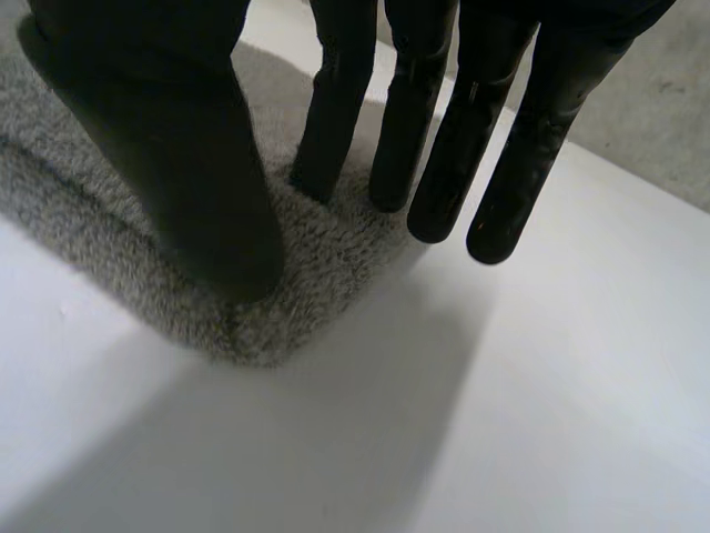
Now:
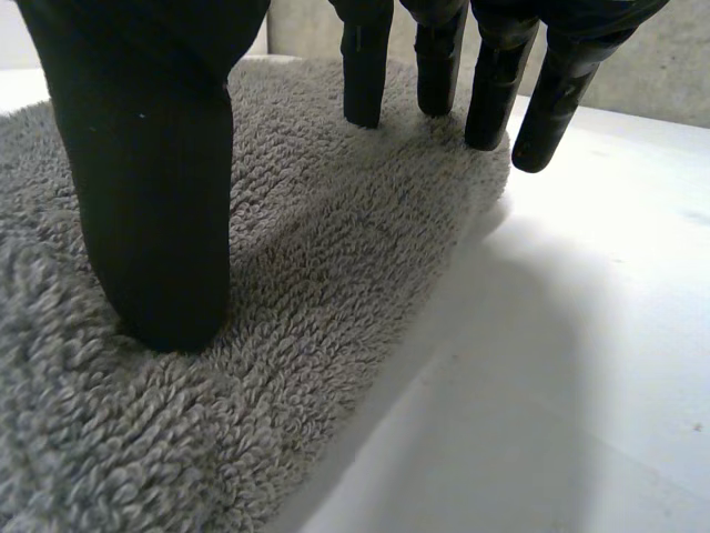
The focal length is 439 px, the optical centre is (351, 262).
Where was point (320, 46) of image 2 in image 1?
out of view
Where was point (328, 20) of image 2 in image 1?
out of view
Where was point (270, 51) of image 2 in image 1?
out of view
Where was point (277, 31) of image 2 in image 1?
out of view
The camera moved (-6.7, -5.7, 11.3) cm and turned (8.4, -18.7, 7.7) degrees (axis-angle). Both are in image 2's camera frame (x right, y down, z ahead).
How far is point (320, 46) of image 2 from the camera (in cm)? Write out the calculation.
Match in image 1: out of view, so can't triangulate
Depth ≈ 80.3 cm
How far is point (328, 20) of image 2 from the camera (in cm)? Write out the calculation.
Match in image 1: out of view, so can't triangulate
Depth ≈ 77.1 cm
